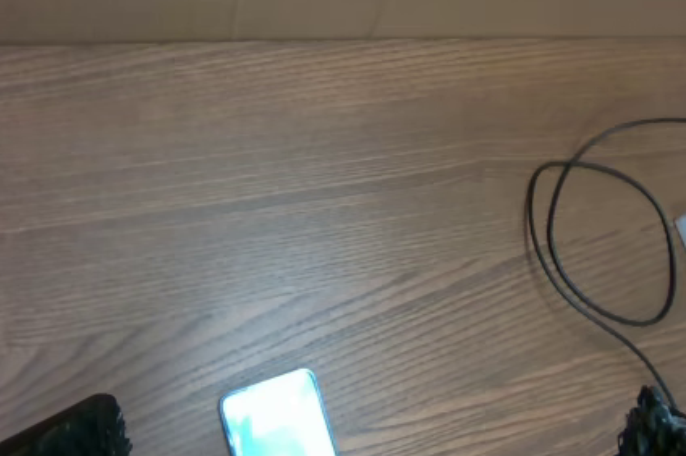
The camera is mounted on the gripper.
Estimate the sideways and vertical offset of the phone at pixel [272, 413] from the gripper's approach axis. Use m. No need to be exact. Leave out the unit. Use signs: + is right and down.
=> (-0.09, 0.23)
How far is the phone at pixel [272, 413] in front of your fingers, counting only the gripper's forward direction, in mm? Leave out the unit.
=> 236
